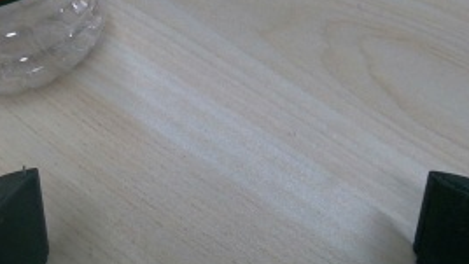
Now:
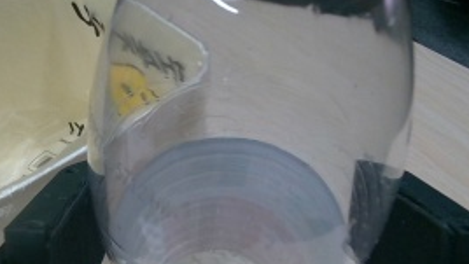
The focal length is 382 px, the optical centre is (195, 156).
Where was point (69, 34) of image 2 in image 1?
out of view
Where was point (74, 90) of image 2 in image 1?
out of view
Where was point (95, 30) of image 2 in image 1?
out of view
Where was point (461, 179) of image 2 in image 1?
out of view
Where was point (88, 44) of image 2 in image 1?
out of view
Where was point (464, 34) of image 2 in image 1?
out of view
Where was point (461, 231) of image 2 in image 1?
on the gripper
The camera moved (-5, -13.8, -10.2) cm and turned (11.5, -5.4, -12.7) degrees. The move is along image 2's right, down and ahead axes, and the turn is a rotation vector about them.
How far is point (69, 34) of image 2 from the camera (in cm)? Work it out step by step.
Match in image 1: out of view, so can't triangulate
Estimated depth ≈ 28.3 cm
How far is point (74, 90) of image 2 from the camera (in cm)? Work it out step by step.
Match in image 1: out of view, so can't triangulate
Estimated depth ≈ 32.0 cm
